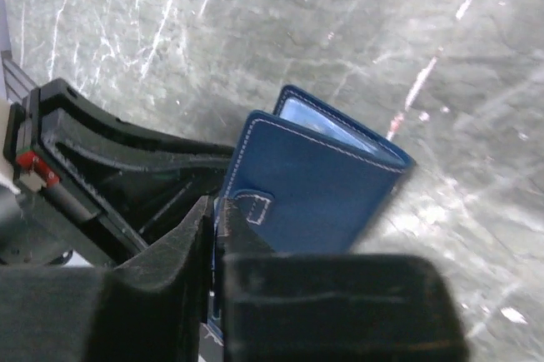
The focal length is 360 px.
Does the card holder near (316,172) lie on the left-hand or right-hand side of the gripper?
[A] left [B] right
B
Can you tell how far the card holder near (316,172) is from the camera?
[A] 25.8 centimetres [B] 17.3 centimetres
B
